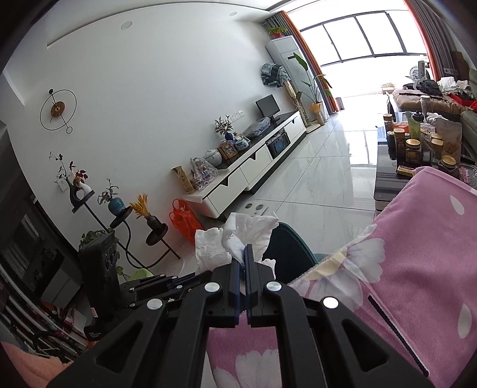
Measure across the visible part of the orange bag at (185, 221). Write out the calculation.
True span ≈ 19.9 cm
Edges: (176, 228), (195, 215)
Apparent span = √((195 − 176)² + (228 − 215)²) = 23 px
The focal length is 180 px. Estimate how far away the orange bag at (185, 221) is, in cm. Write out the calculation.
Distance from the camera = focal length × true span ÷ apparent span = 180 × 19.9 ÷ 23 = 155.7 cm
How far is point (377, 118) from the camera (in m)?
1.960
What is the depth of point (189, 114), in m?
1.695
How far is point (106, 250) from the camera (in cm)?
15.3
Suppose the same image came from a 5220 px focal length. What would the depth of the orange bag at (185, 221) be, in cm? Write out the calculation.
Distance from the camera = focal length × true span ÷ apparent span = 5220 × 19.9 ÷ 23 = 4516.4 cm
